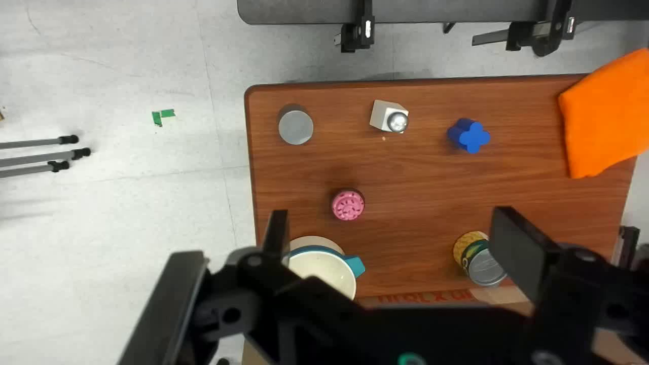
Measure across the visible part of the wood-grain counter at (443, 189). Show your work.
True size ≈ 60.9 cm
Edges: (252, 196), (630, 183)
Size in pixels = √((630 − 252)² + (196 − 183)²) = 378 px
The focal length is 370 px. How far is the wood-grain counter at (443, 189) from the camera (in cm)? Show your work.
Distance from the camera = focal length × true size / size in pixels = 370 × 60.9 / 378 = 59.6 cm
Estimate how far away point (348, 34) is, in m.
0.54
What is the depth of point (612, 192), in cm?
61.2
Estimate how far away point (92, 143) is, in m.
1.20
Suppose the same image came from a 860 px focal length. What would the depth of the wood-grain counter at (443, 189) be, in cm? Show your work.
Distance from the camera = focal length × true size / size in pixels = 860 × 60.9 / 378 = 138.6 cm
